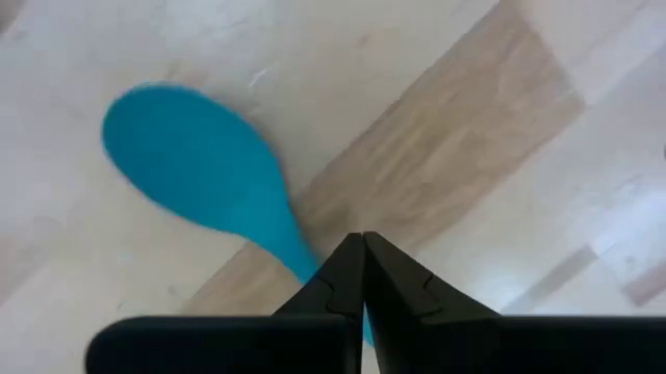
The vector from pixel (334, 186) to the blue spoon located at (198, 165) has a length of four centimetres.
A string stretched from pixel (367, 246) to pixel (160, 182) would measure seven centimetres.
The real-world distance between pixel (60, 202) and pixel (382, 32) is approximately eleven centimetres.
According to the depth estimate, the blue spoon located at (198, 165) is ten centimetres from the camera.
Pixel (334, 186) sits eleven centimetres from the camera.
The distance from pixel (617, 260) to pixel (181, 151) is sixteen centimetres.
